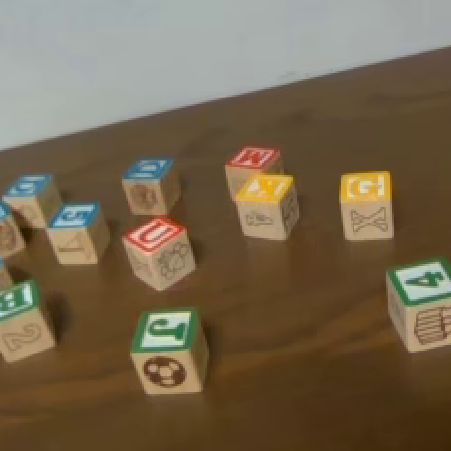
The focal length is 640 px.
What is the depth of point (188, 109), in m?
0.622
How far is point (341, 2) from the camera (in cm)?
59.4
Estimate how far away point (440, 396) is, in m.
0.288
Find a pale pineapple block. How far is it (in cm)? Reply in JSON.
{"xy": [79, 239], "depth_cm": 42.2}
